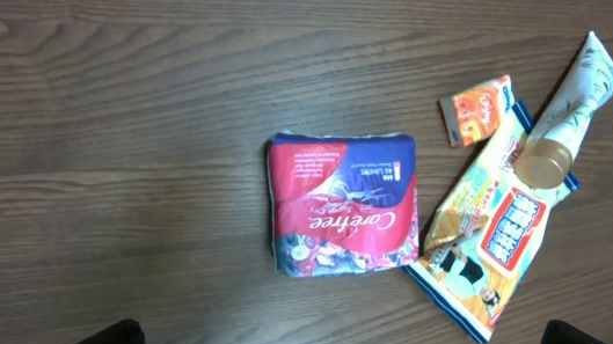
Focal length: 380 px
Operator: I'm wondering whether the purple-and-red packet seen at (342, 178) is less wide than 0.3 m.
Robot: Yes
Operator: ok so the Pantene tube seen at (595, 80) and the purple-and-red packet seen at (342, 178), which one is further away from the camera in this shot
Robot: I think the Pantene tube.
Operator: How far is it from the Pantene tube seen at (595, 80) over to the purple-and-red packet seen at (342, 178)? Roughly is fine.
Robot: That's roughly 0.31 m.
